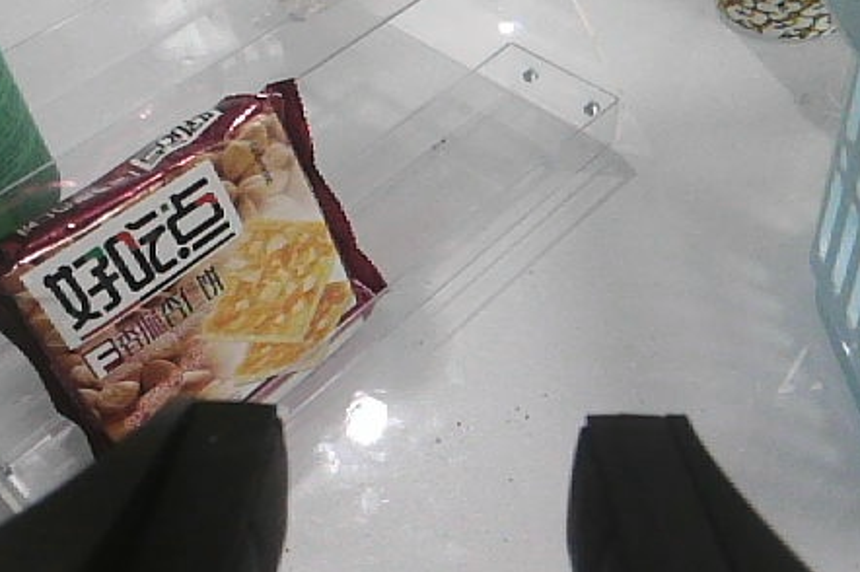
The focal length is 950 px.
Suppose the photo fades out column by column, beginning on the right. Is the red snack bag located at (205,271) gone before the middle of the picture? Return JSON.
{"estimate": "no"}

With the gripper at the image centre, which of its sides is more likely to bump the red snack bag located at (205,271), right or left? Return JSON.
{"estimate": "left"}

